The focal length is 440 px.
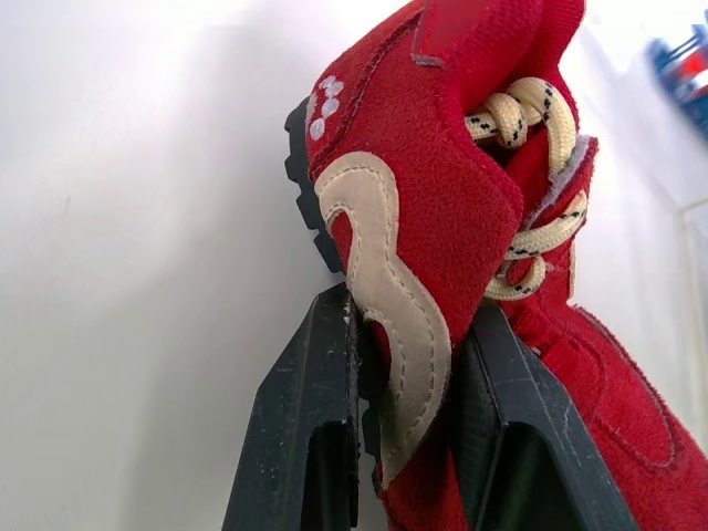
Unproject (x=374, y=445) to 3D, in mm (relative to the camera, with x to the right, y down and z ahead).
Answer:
(3, 34, 81)

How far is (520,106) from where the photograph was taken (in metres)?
0.080

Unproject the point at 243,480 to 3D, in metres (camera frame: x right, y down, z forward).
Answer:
(-0.015, 0.027, 0.055)

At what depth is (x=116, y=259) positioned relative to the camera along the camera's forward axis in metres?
0.089

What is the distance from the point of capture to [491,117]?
8.0cm

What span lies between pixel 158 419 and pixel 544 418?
2.72 inches

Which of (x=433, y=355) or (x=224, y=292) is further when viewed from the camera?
(x=224, y=292)

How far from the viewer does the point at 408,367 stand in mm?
71

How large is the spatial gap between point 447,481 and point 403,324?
30mm

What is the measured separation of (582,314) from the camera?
113mm

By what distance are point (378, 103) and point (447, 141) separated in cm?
1.7

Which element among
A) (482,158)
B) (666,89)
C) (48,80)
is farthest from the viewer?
(666,89)

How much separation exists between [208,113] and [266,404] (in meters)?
0.081

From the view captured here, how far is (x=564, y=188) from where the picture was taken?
0.075 meters

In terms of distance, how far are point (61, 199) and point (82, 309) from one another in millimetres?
23

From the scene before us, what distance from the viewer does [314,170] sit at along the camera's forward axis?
0.087 m

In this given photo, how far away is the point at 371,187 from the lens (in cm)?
7.5

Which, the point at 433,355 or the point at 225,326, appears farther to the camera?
the point at 225,326

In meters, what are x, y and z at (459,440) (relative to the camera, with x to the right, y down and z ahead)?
(0.017, 0.028, 0.070)

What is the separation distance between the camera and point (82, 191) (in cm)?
9.0

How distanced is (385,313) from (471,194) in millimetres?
23

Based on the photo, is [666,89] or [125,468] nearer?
[125,468]

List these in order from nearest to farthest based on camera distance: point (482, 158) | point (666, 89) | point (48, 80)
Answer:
point (482, 158) → point (48, 80) → point (666, 89)
